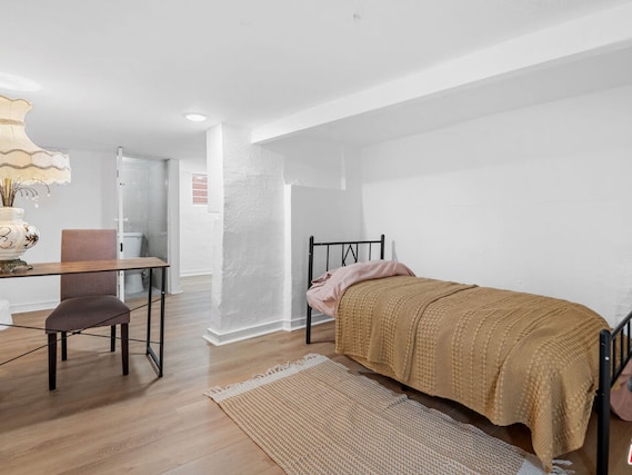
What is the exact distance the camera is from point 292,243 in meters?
3.61

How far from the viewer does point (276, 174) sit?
360 cm

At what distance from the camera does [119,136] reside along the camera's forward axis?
148 inches

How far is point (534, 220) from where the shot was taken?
2.73 meters

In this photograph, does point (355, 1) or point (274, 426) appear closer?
point (355, 1)

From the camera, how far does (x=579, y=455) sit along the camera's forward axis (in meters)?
1.69

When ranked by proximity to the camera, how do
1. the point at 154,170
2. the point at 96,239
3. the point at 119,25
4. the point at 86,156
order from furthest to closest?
the point at 154,170, the point at 86,156, the point at 96,239, the point at 119,25

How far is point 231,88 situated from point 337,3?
114 centimetres

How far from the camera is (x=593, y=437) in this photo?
182 cm

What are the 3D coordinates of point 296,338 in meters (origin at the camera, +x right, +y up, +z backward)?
(-0.19, -0.96, -3.38)

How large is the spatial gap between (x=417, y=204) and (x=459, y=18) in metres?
2.24

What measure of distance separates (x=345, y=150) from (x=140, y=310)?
3.15 m

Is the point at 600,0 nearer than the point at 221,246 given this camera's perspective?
Yes

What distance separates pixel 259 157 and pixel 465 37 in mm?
2227

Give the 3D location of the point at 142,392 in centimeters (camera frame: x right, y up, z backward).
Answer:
(-114, -102, -238)

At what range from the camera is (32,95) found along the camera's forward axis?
8.16 ft

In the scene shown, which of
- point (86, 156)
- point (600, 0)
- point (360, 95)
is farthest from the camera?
point (86, 156)

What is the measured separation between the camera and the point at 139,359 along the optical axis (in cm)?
291

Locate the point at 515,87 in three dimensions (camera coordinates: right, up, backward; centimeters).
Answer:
(133, 99, -232)

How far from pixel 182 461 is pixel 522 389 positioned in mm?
1605

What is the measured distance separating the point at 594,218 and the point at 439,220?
1.24 metres

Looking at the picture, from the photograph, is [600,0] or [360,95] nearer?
[600,0]

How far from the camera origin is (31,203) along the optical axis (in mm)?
4448
